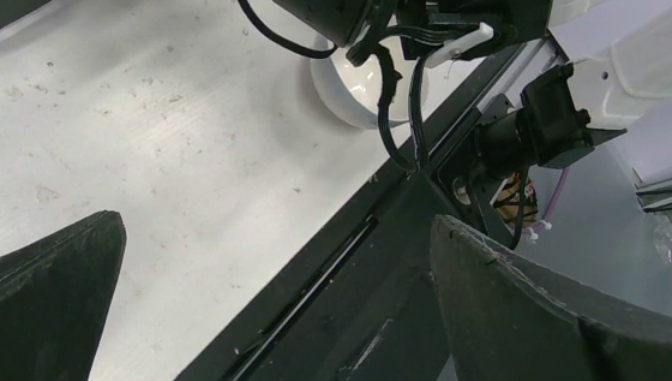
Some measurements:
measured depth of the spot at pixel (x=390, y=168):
52.1cm
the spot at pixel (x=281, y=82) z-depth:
46.6cm
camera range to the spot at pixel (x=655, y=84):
42.3cm
